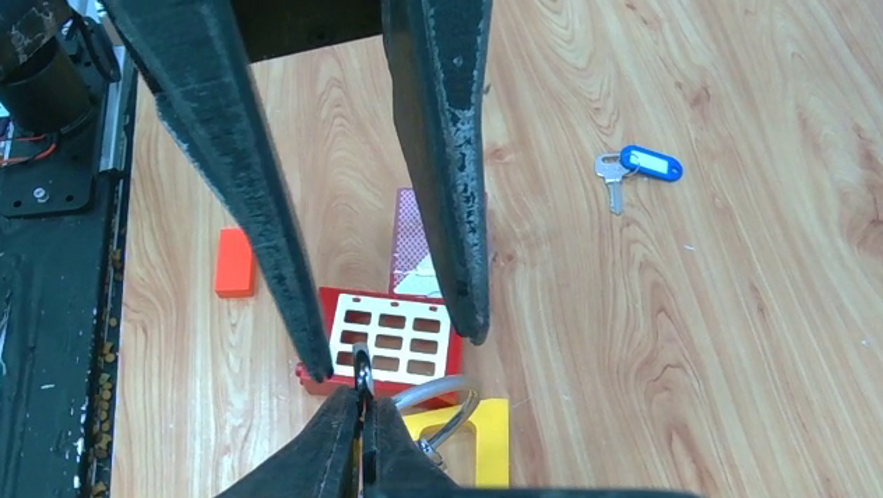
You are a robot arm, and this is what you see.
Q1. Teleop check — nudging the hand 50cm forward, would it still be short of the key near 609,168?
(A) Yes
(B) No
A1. B

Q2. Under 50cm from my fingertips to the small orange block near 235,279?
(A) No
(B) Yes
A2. B

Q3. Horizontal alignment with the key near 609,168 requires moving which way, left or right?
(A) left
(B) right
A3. B

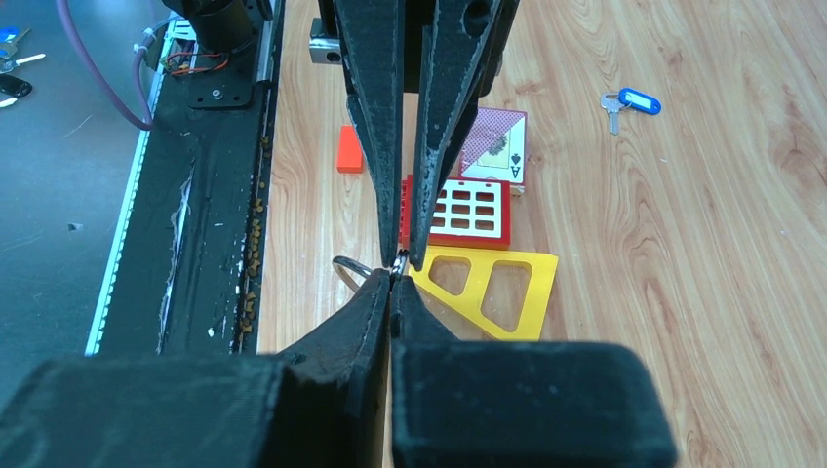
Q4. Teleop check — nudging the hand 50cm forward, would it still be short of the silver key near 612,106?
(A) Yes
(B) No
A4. B

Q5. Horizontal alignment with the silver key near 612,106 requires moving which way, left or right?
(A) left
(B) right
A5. B

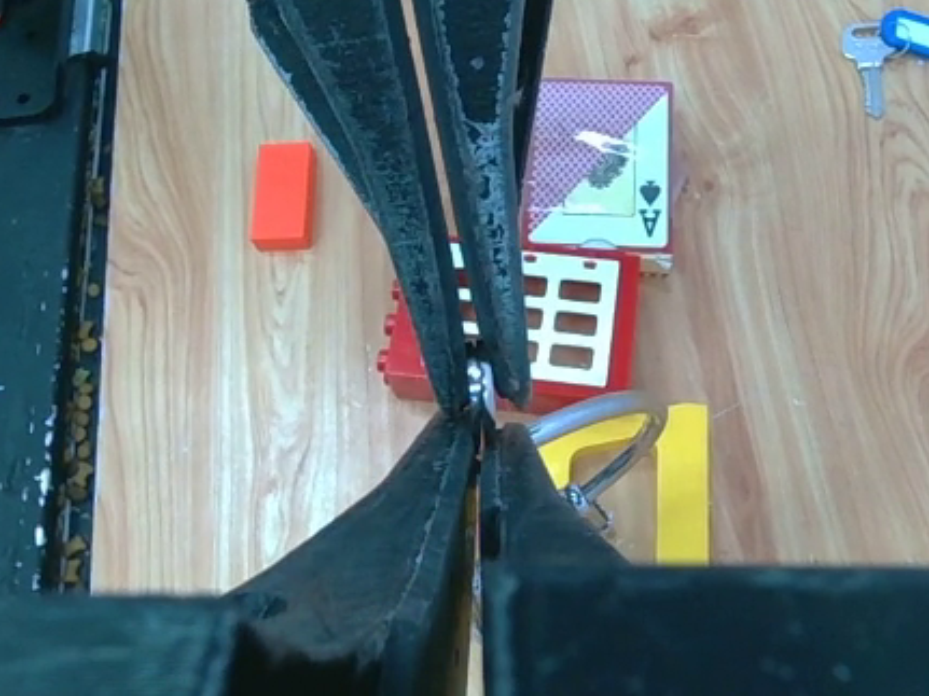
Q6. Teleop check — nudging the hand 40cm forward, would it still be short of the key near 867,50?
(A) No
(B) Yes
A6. A

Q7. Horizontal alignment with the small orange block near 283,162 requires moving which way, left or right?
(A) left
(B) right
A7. A

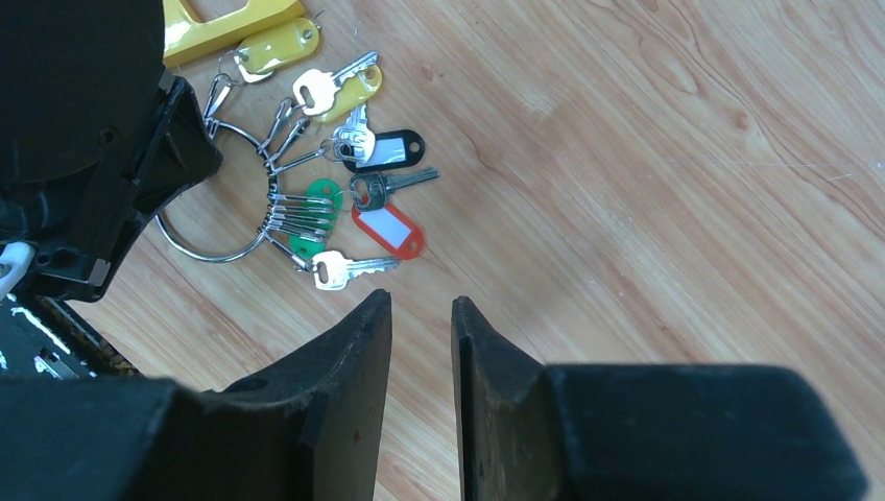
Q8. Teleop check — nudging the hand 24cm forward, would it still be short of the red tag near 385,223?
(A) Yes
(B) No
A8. B

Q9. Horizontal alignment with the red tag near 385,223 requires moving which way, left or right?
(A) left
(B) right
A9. A

